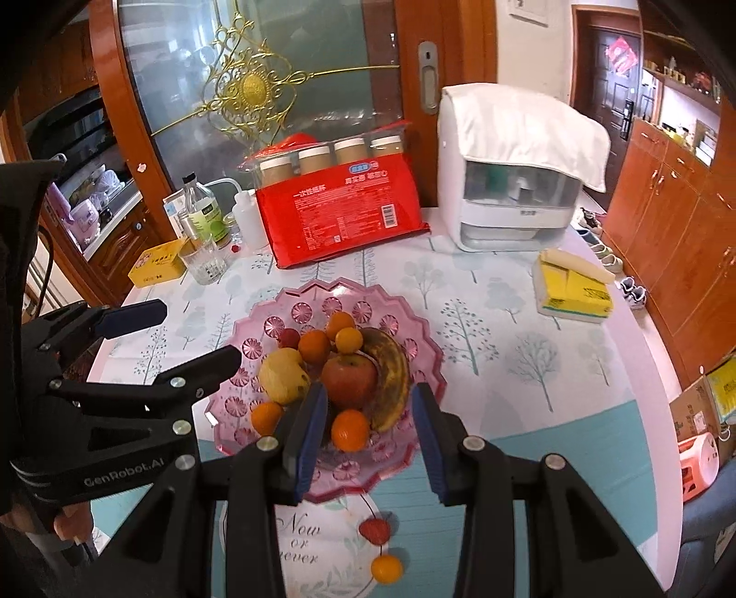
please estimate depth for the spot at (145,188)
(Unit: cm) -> roughly 51.8 cm
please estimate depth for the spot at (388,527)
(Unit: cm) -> roughly 22.3 cm
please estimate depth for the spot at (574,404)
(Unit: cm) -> roughly 29.0 cm
